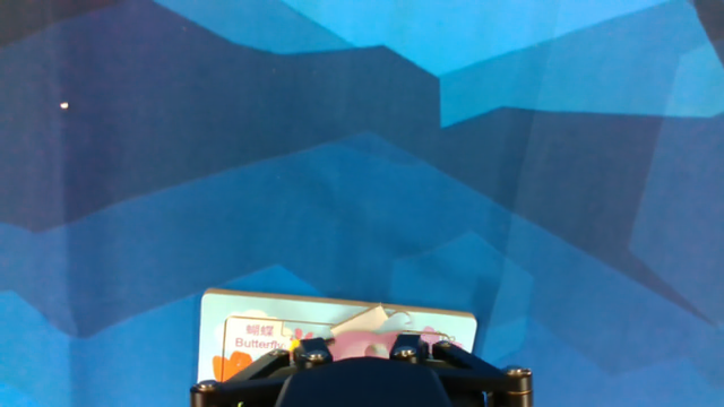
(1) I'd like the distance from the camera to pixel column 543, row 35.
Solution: Around 23.7 cm
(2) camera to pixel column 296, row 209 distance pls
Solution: Around 25.7 cm
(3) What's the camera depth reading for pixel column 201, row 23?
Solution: Around 22.7 cm
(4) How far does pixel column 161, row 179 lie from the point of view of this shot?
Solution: Around 24.9 cm
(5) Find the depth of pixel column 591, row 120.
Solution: Around 25.1 cm
